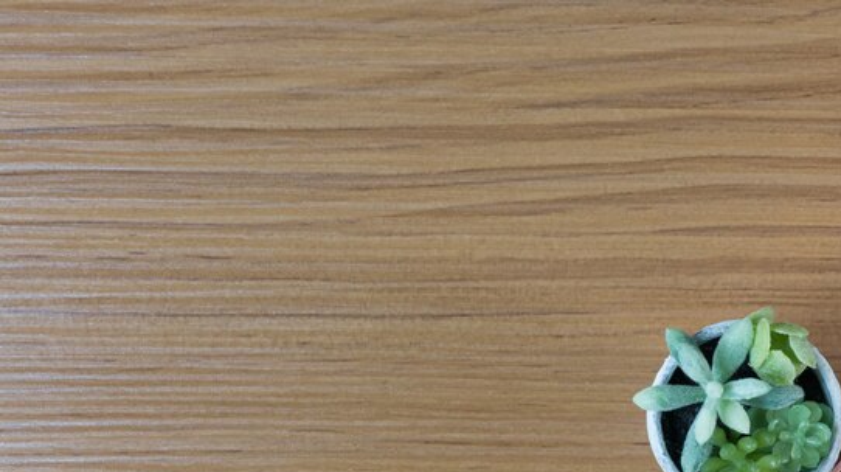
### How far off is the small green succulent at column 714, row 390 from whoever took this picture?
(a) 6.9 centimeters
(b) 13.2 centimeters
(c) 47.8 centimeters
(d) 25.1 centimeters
(c)

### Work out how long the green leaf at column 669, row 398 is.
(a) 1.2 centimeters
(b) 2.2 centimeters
(b)

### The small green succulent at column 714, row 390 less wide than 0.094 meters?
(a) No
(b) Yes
(b)

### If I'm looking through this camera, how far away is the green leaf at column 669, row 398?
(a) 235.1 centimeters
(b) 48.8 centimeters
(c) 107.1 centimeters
(b)

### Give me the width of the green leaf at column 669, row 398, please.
0.8 centimeters

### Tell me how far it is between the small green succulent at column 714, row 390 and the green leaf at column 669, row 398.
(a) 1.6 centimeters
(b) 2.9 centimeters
(a)

